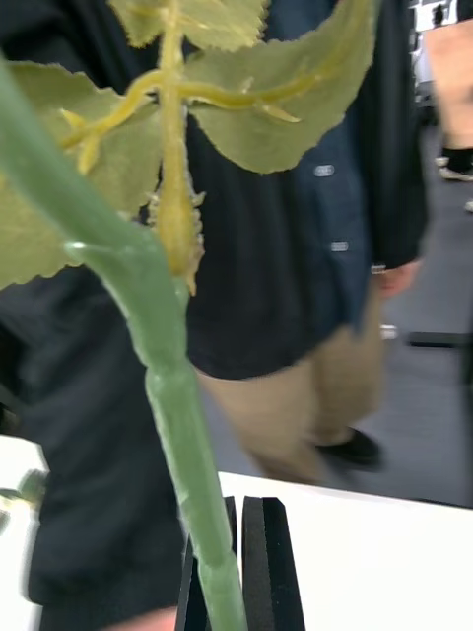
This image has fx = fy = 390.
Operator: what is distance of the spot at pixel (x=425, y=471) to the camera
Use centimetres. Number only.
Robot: 116.0
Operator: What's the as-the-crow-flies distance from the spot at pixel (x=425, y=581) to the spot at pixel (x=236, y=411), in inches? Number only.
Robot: 13.0
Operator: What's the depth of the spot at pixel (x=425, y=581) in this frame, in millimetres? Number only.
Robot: 392
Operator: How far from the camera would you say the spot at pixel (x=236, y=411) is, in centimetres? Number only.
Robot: 63.4
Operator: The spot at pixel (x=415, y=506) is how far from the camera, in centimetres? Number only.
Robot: 44.5
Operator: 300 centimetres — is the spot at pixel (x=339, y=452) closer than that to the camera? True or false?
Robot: true
